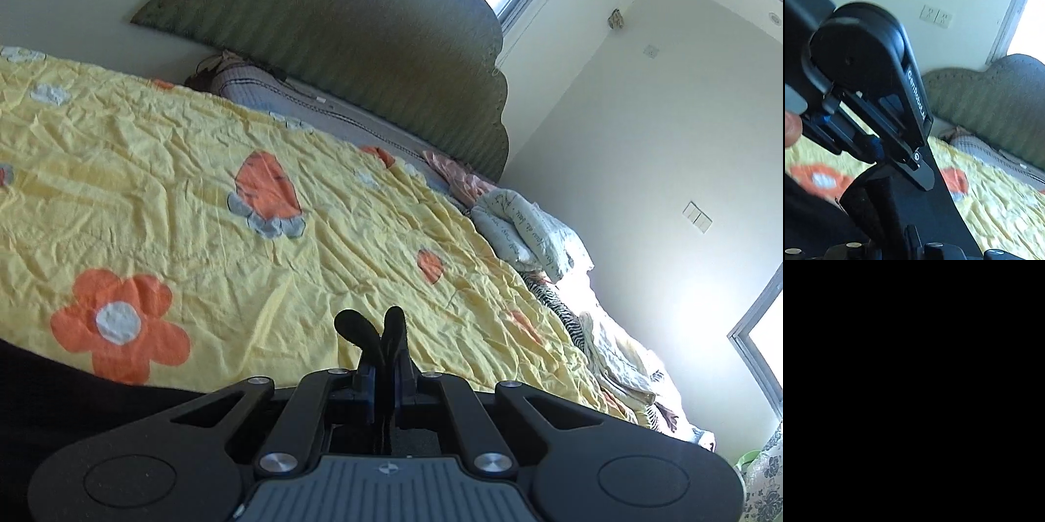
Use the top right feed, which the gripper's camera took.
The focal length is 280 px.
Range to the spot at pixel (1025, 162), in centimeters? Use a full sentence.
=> The camera is separated from the spot at pixel (1025, 162) by 149.7 centimeters.
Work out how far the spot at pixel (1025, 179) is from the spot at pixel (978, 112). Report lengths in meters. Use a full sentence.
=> Going straight from the spot at pixel (1025, 179) to the spot at pixel (978, 112) covers 0.528 meters.
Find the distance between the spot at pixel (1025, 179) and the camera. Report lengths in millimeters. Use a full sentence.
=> The spot at pixel (1025, 179) lies at roughly 1082 millimeters from the camera.
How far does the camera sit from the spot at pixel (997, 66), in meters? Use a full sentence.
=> The spot at pixel (997, 66) has a depth from the camera of 1.463 meters.
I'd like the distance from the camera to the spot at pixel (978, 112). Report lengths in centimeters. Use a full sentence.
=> The z-distance from the camera to the spot at pixel (978, 112) is 150.6 centimeters.
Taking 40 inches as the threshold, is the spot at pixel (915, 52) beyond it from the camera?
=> Yes
